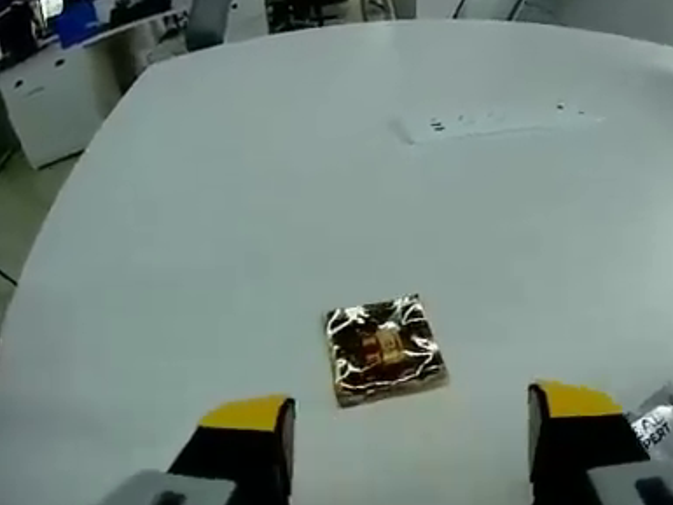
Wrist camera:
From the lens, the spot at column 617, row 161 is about 0.319 metres away.
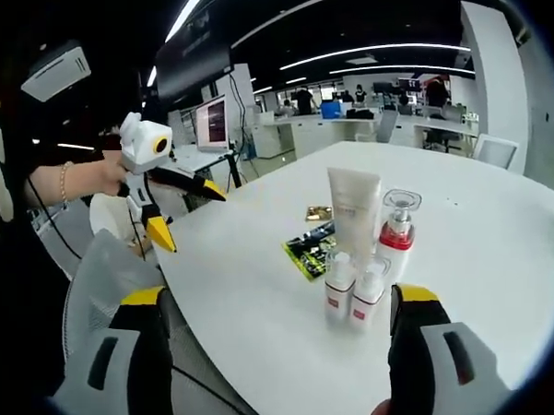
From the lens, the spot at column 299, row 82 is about 4.499 metres away.
